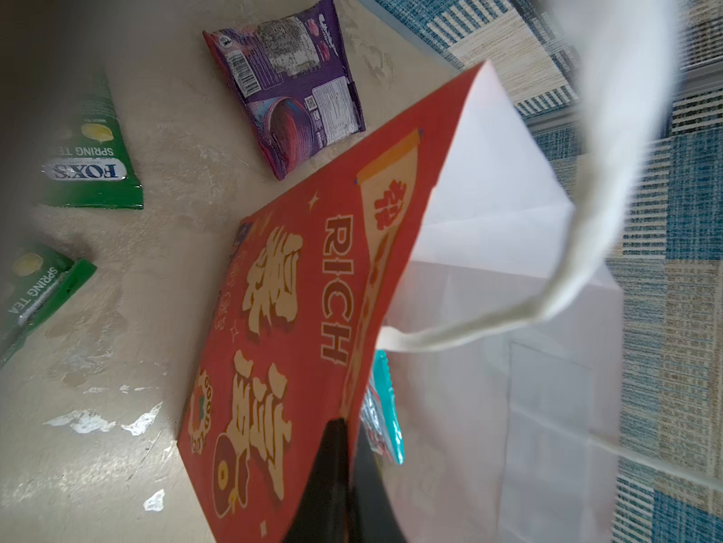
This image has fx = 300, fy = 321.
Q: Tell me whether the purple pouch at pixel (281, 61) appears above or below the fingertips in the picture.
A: Above
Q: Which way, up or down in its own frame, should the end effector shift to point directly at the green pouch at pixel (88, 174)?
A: Up
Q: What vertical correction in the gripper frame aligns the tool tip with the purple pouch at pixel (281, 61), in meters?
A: 0.120 m up
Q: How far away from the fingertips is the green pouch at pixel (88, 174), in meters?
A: 0.241 m
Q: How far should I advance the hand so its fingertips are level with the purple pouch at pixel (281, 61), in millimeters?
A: 291 mm
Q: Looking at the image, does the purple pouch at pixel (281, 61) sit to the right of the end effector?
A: No
